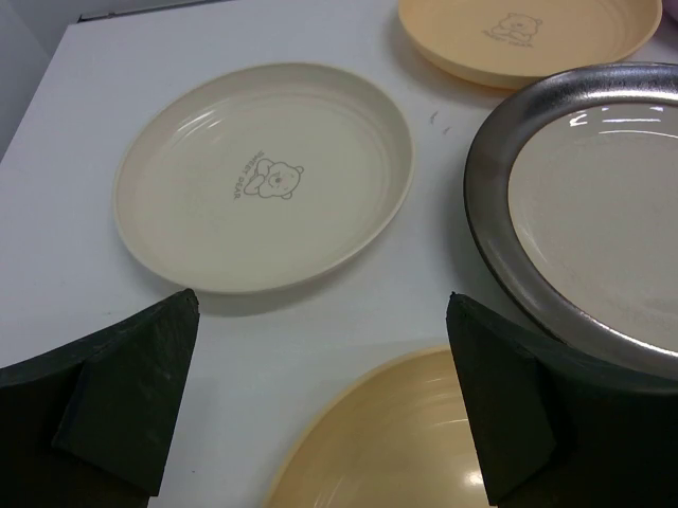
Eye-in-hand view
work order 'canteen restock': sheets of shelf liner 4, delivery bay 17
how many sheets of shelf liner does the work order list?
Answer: 4 sheets
What depth would a depth sensor at the camera report for the peach plate at (530, 32) (centimetres)?
Answer: about 34.4 centimeters
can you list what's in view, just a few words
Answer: several plates, a white surface, dark gripper fingers
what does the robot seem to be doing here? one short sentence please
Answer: it seems to be getting ready to pick up or move a plate.
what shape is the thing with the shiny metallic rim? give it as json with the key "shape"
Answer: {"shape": "round"}
